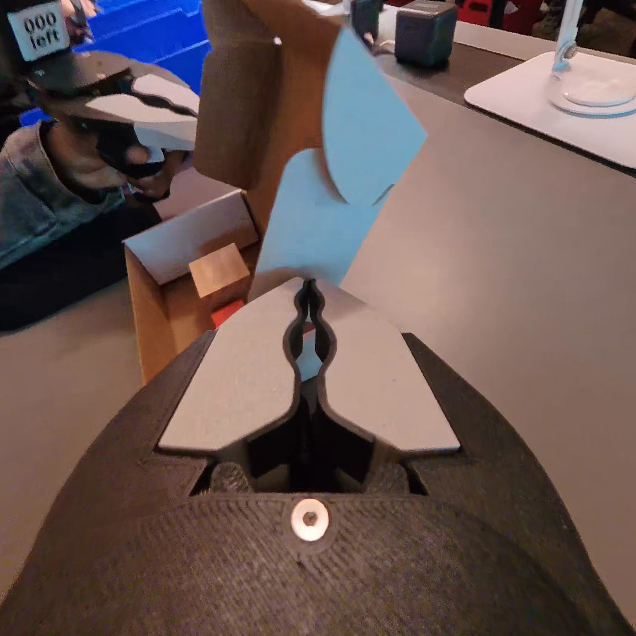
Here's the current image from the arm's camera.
depth to pixel [327, 58]:
3.2 inches.
pixel [542, 66] rearward offset from pixel [82, 402]:
5.8 inches.
depth at pixel [367, 159]:
4.0 inches.
lens-to-pixel [274, 47] distance:
4.7 inches.
pixel [376, 415] z-depth:
2.9 inches.
